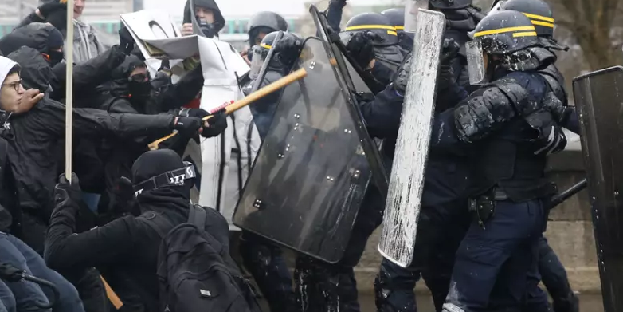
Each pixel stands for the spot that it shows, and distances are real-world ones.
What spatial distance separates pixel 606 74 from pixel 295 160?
265cm

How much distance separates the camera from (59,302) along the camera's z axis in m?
5.17

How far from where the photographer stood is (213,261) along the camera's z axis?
432 centimetres

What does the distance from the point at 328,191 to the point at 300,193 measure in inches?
5.8

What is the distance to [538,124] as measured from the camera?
4.66 meters

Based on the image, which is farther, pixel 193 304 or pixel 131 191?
pixel 131 191

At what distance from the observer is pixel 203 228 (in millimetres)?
4516

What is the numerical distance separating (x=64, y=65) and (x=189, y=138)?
76 cm

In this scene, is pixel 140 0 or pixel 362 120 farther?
pixel 140 0

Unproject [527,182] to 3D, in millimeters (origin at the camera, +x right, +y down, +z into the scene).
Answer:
(861, 105, 4768)

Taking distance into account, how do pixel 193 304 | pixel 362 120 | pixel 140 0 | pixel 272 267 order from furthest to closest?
pixel 140 0
pixel 272 267
pixel 362 120
pixel 193 304

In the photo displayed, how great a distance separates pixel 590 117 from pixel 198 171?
3.51 m

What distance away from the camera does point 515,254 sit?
484cm

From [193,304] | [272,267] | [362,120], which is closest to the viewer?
[193,304]

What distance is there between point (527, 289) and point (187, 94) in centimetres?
236

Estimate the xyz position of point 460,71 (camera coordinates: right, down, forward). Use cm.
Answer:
(63, -36, 507)

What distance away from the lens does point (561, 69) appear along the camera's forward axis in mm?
23130

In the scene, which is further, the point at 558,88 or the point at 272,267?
the point at 272,267

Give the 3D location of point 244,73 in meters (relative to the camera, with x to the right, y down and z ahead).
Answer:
(-0.38, -0.46, 6.67)

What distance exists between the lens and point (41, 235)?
5716 mm

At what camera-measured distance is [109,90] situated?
20.4ft

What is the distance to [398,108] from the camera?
5031 millimetres

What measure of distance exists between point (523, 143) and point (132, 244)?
1594mm
